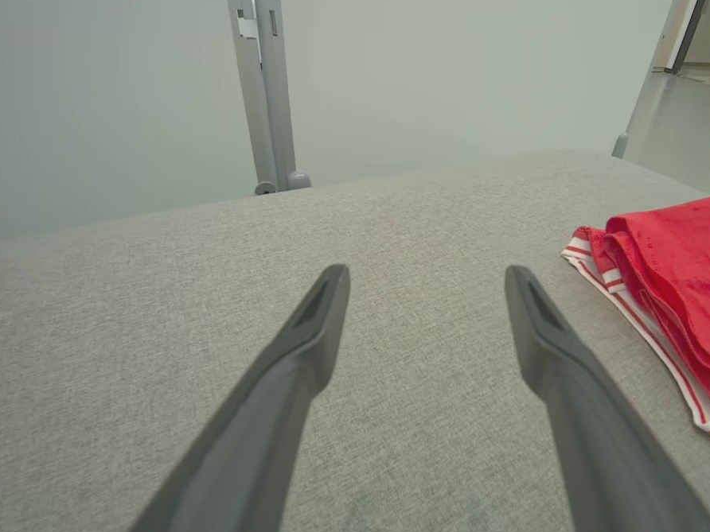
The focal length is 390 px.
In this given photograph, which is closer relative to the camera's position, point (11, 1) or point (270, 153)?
point (11, 1)

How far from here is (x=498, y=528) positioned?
152 millimetres

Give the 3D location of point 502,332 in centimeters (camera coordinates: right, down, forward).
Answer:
(9.0, 4.1, 22.9)

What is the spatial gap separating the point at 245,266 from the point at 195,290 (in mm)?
37

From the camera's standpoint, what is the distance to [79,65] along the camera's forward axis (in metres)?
0.540

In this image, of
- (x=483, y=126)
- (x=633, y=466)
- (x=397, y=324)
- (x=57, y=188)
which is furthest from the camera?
(x=483, y=126)

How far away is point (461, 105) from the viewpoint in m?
0.791

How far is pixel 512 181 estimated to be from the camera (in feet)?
1.393

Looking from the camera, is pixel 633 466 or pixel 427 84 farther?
pixel 427 84

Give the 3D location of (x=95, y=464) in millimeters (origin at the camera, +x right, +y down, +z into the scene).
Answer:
(-109, 84, 179)

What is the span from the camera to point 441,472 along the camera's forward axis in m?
0.169

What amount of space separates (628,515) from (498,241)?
28.2 cm

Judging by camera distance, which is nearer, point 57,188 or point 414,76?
point 57,188

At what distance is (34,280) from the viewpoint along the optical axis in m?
0.285

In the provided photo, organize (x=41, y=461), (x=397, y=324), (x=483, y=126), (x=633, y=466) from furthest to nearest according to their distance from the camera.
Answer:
1. (x=483, y=126)
2. (x=397, y=324)
3. (x=41, y=461)
4. (x=633, y=466)

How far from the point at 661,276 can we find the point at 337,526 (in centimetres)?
23.4

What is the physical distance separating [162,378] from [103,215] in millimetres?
541

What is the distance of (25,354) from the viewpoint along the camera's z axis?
22.9 centimetres

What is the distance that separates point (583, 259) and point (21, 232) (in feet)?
2.446

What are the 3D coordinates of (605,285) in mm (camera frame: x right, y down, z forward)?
(185, 15, 264)

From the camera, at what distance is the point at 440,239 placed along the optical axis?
0.313 m

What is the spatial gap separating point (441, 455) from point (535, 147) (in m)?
0.949

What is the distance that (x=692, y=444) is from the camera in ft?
0.571
